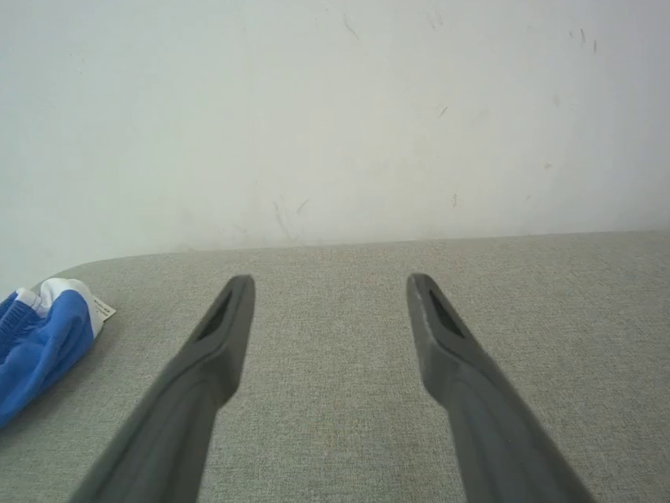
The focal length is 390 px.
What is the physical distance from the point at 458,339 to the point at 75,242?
694 millimetres

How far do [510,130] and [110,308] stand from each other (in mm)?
517

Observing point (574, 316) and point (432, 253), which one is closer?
point (574, 316)

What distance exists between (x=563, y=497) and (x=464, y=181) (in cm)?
53.4

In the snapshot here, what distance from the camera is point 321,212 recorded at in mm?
579

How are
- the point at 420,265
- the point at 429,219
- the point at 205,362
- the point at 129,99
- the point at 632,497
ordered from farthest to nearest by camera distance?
the point at 429,219
the point at 129,99
the point at 420,265
the point at 632,497
the point at 205,362

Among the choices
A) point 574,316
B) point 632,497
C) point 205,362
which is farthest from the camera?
point 574,316

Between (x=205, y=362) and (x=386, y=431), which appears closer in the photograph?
(x=205, y=362)

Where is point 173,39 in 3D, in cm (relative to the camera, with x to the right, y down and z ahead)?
(-19.1, -24.9, 43.9)

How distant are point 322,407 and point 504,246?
10.52 inches

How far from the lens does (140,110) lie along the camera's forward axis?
1.604ft

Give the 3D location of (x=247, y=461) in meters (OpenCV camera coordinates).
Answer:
(-0.053, 0.126, 0.238)

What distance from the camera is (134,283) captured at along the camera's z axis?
428 mm

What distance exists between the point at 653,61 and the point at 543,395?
1.504 ft

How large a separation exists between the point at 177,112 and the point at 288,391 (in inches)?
15.38

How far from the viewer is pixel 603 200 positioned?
1.822 ft

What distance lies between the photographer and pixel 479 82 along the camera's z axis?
46.3 centimetres

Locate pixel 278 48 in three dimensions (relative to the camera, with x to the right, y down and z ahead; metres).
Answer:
(-0.067, -0.240, 0.444)

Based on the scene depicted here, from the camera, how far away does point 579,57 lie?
44.2cm

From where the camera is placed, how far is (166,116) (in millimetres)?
494

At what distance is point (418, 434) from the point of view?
23.8cm

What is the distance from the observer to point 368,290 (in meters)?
0.364
